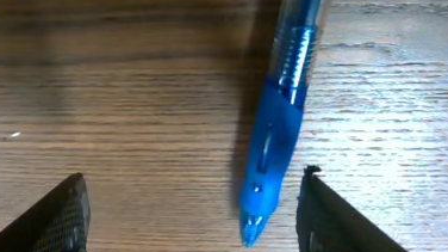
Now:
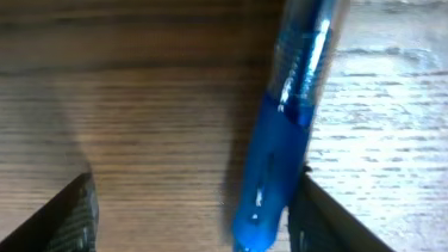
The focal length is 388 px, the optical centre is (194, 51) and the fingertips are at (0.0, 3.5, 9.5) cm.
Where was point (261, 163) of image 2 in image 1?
[263, 138]
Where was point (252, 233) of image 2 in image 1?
[256, 198]
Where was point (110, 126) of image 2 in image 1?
[138, 108]
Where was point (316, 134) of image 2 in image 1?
[309, 116]
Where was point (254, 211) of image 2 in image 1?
[257, 181]
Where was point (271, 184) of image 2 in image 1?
[271, 155]
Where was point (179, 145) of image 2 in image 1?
[194, 125]
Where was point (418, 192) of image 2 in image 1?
[398, 170]
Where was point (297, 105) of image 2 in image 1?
[292, 86]
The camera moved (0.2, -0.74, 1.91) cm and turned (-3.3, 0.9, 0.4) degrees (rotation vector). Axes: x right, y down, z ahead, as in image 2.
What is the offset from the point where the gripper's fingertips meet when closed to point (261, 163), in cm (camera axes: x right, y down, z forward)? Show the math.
Match in image 1: (263, 138)
Lens distortion: small
Corrected for the turn = (263, 138) rotated by (3.3, -0.9, -0.4) degrees = (257, 114)
Parallax in y = 114 - 163 = -49 px
Pixels from centre = 114 - 51 = 63 px
Depth = (focal length * move down - pixels from centre * move ahead) / parallax = (388 * (-0.74) - 63 * 1.91) / (-49) = (-287.12 - 120.33) / (-49) = -407.45 / (-49) = 8.3 cm
Right of the camera = (x - centre x) * depth / focal length = (261 - 194) * 8.3 / 388 = 1.4 cm
Down from the camera = (y - centre y) * depth / focal length = (163 - 51) * 8.3 / 388 = 2.4 cm
Offset = (right, down, depth) - fingertips = (1.4, 2.4, 8.3) - (0.0, 3.5, 9.5) = (1.4, -1.1, -1.2) cm
Between the fingers? maybe
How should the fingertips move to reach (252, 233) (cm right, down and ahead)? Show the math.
Match in image 1: (256, 198)
Lens distortion: small
Corrected for the turn = (256, 198) rotated by (3.3, -0.9, -0.4) degrees = (250, 172)
Parallax in y = 172 - 233 = -61 px
Pixels from centre = 172 - 51 = 121 px
Depth = (focal length * move down - pixels from centre * move ahead) / parallax = (388 * (-0.74) - 121 * 1.91) / (-61) = (-287.12 - 231.11) / (-61) = -518.23 / (-61) = 8.5 cm
Right of the camera = (x - centre x) * depth / focal length = (252 - 194) * 8.5 / 388 = 1.3 cm
Down from the camera = (y - centre y) * depth / focal length = (233 - 51) * 8.5 / 388 = 4.0 cm
Offset = (right, down, depth) - fingertips = (1.3, 4.0, 8.5) - (0.0, 3.5, 9.5) = (1.3, 0.5, -1.0) cm
Between the fingers? yes
